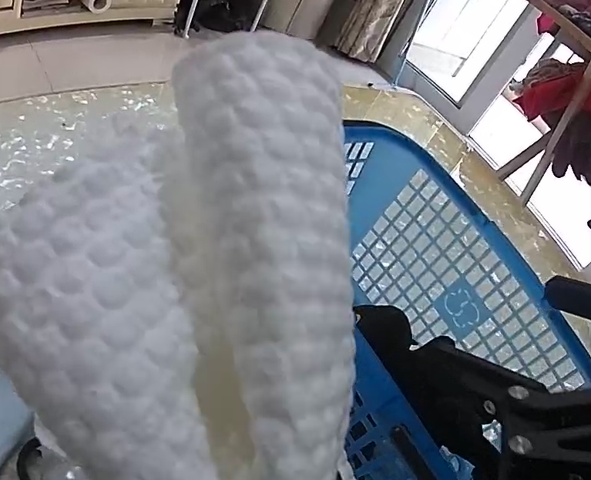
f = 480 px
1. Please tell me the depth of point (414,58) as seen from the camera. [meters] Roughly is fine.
2.12 meters.
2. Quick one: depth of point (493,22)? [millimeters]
2430 millimeters.
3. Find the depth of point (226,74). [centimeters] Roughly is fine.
7 centimeters.
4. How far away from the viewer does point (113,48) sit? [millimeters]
1389 millimeters.
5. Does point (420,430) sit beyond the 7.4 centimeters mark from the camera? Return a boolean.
True
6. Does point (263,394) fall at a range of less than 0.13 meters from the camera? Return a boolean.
True
